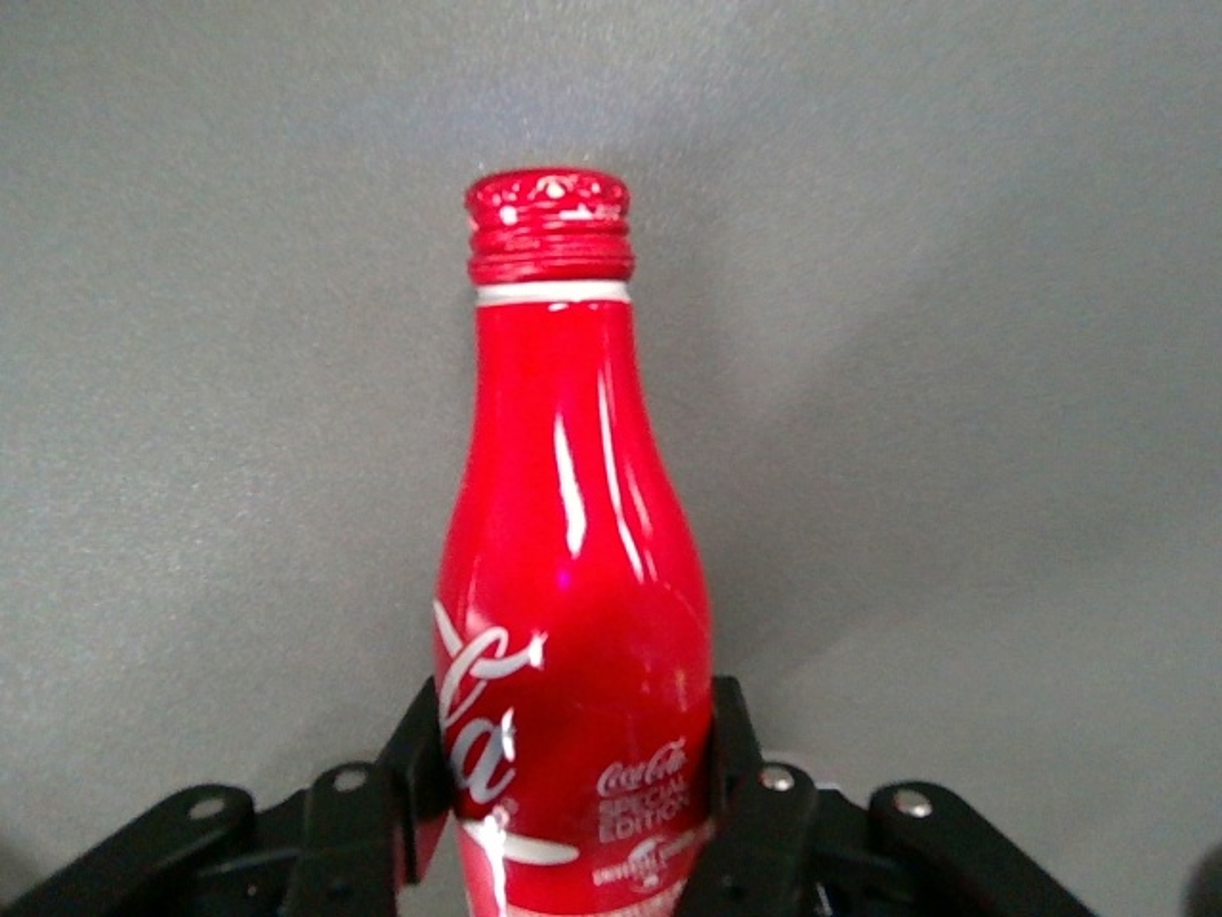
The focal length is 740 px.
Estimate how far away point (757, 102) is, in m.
0.152
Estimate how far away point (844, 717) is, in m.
0.176
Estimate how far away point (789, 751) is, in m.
0.176
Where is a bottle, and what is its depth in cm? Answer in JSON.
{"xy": [569, 610], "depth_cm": 11.0}
